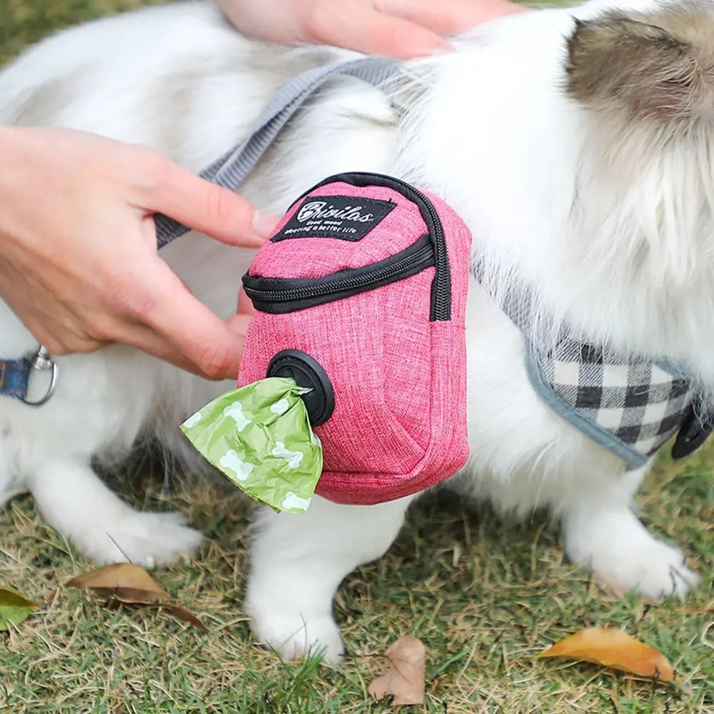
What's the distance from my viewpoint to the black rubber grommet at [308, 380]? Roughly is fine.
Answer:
It's 54 cm away.
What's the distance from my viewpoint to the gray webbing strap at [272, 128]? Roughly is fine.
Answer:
It's 69 cm away.
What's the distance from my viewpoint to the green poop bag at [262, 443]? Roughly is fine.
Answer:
It's 54 cm away.
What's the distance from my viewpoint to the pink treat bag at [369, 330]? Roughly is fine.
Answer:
It's 54 cm away.
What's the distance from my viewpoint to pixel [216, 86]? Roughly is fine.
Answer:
It's 74 cm away.
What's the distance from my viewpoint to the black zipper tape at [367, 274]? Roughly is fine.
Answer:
It's 55 cm away.
